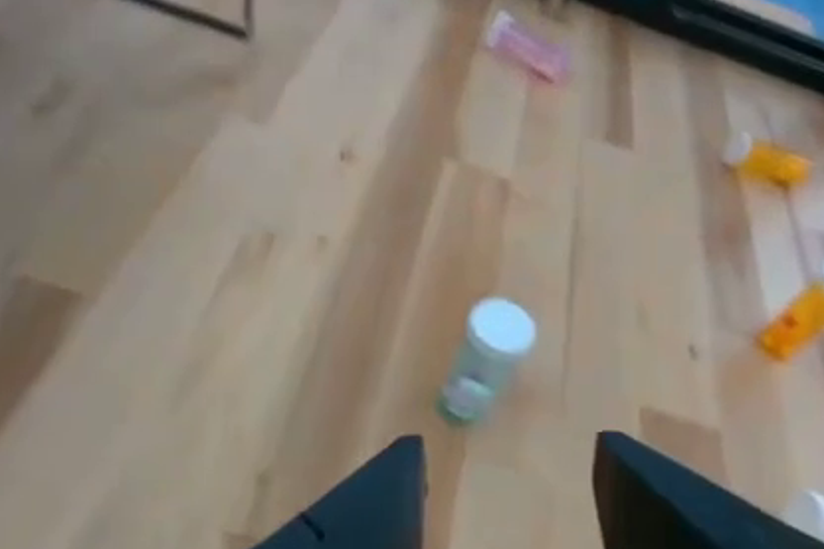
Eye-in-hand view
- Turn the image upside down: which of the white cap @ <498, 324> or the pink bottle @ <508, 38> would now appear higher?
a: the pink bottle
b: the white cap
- b
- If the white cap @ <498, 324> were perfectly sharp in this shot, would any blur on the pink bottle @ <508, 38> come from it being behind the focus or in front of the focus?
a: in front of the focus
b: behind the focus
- b
